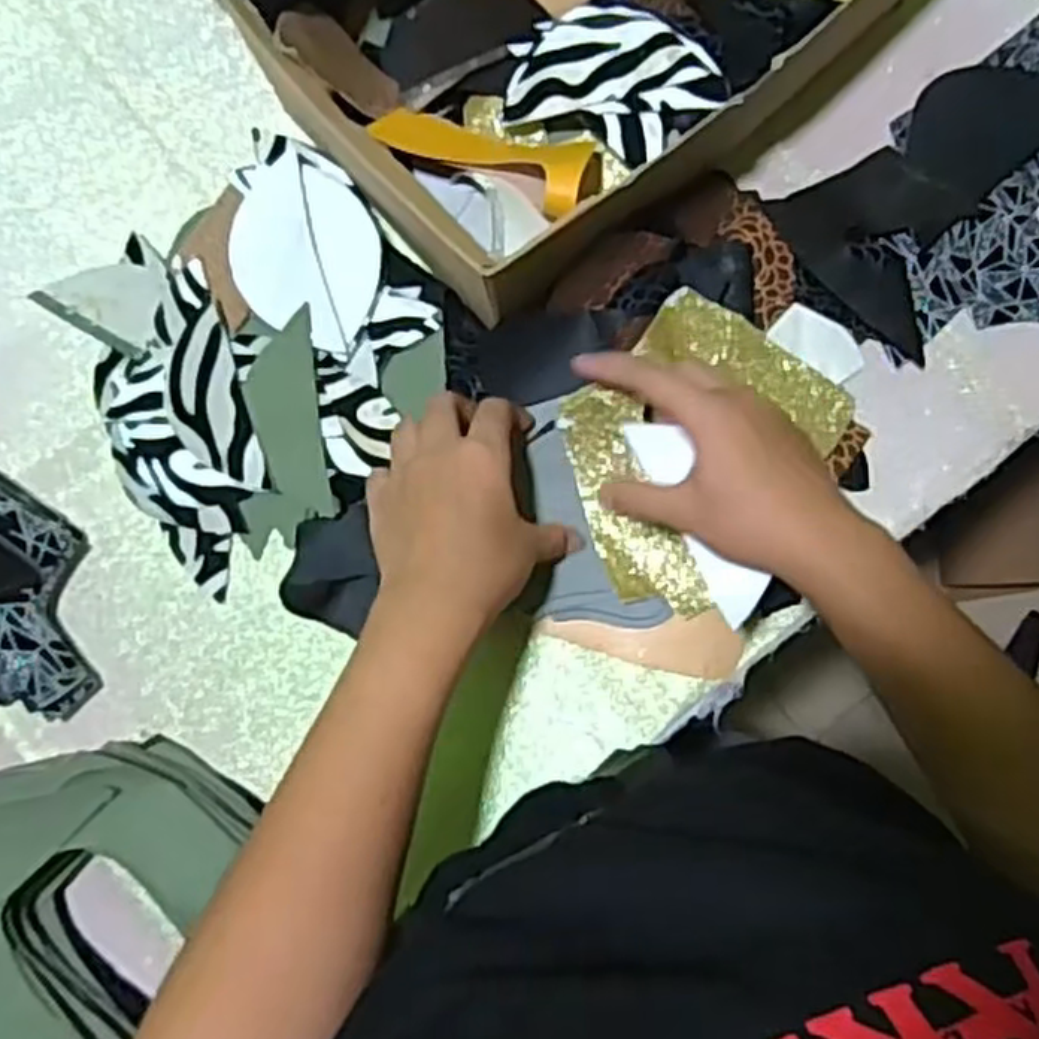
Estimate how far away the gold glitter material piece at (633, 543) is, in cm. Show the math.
Edge pixels: (612, 393), (680, 617)
Real size ≈ 12.1 cm
Apparent size = √((680 - 612)² + (617 - 393)²) = 234 px
Focal length ≈ 1000 px
Depth = focal length × real size / apparent size = 1000 × 12.1 / 234 = 51.7 cm
